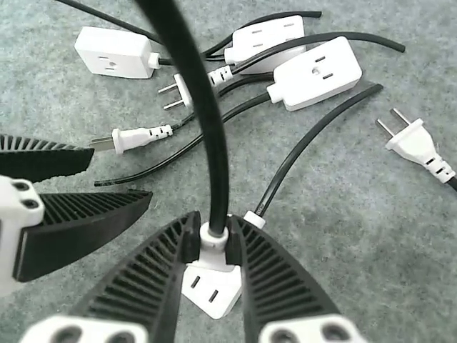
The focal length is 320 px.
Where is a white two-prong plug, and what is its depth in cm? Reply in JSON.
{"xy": [413, 143], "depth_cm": 19.2}
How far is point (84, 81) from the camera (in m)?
0.264
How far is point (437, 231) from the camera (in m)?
0.183
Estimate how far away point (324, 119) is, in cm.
20.2
